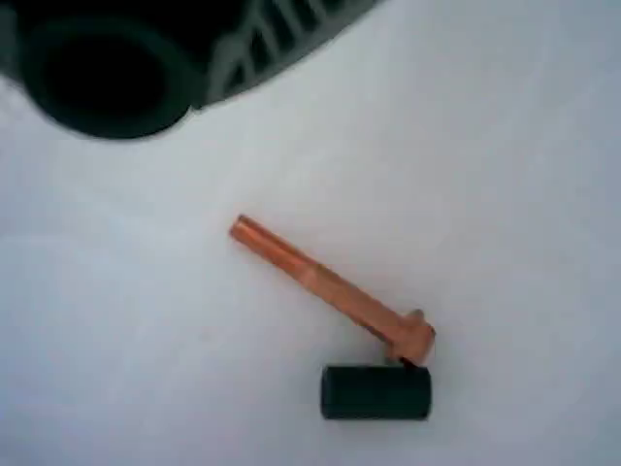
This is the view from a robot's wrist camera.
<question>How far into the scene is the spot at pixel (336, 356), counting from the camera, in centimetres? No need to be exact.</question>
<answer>30 cm</answer>
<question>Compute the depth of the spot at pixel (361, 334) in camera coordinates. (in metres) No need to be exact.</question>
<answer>0.31 m</answer>
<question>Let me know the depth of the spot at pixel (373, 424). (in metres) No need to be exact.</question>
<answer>0.30 m</answer>
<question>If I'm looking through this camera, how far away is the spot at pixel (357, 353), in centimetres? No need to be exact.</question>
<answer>31 cm</answer>
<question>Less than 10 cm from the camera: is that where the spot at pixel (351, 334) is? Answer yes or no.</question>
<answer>No</answer>
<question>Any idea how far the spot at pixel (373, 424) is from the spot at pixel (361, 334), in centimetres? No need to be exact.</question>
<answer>6 cm</answer>
